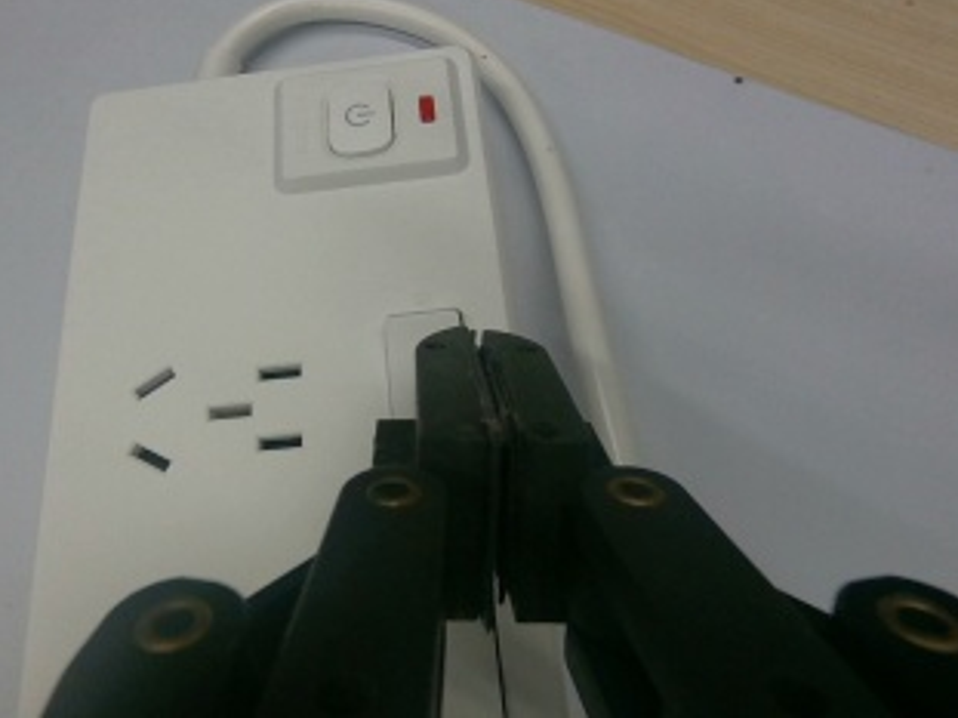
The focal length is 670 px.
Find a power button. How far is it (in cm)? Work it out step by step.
Pixel: (361, 134)
Edges: (328, 118), (392, 118)
Apparent size = 392 - 328 = 64 px
Real size ~ 1.3 cm
Distance = focal length * real size / apparent size = 670 * 1.3 / 64 = 13.6 cm
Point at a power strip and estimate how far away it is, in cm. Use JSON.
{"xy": [284, 238], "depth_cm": 13.0}
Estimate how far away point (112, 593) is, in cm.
11.0
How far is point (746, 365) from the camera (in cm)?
13.7
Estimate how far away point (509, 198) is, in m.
0.16
